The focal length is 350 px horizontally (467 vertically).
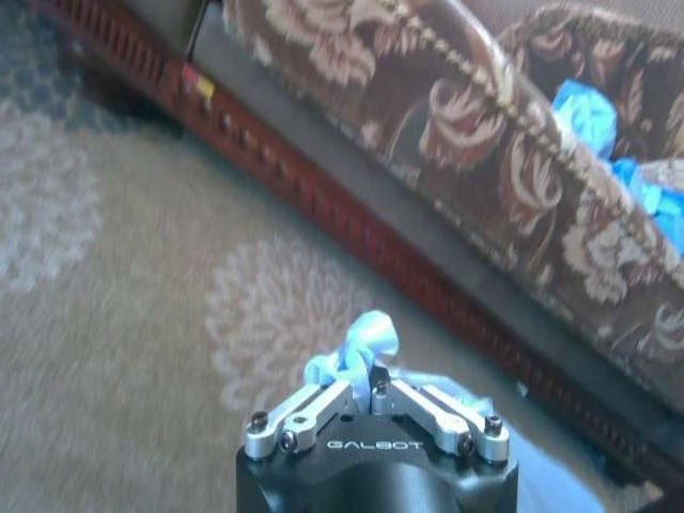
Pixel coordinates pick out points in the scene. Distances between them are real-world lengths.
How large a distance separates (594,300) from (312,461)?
2.519 feet

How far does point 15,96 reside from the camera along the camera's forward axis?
1.810ft

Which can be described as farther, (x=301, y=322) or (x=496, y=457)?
(x=301, y=322)

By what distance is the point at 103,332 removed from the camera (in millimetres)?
434

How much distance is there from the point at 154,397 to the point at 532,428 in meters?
0.963

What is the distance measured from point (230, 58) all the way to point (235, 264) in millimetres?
274

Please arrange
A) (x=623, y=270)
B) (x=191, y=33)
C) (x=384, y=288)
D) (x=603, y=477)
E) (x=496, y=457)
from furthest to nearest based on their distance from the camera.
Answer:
(x=603, y=477) > (x=384, y=288) > (x=623, y=270) > (x=191, y=33) > (x=496, y=457)

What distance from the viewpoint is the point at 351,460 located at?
0.115 metres

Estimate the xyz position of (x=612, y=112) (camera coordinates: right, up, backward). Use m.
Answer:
(0.816, 0.339, -1.068)

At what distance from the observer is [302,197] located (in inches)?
27.43

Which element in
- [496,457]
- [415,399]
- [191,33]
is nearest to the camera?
[496,457]

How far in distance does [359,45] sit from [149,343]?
0.434 m

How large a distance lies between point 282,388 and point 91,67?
0.569 metres

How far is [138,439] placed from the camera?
1.288 feet

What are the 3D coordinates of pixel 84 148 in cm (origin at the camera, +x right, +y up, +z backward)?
(-44.3, 14.1, -58.1)

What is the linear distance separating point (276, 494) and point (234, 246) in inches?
23.72

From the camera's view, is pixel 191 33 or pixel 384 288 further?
pixel 384 288

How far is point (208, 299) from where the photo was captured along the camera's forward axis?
56.3 cm

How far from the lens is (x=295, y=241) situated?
80.3 centimetres

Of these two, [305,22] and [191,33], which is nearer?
[305,22]

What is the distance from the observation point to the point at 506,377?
3.503 ft

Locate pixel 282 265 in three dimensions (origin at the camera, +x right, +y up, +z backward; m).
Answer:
(-0.136, -0.009, -0.727)

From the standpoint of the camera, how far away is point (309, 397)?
154 millimetres
